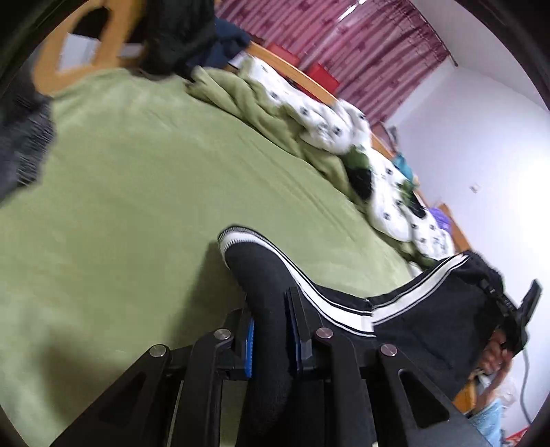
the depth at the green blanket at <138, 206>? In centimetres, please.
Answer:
About 22.5 centimetres.
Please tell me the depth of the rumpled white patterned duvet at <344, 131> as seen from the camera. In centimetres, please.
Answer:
About 61.4 centimetres.
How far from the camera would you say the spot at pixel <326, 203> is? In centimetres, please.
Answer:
About 57.5 centimetres.
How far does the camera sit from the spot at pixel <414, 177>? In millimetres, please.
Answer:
About 1011 millimetres.
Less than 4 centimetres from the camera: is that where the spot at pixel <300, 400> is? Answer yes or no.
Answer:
No.
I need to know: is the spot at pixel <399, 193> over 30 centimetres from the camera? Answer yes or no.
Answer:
Yes.
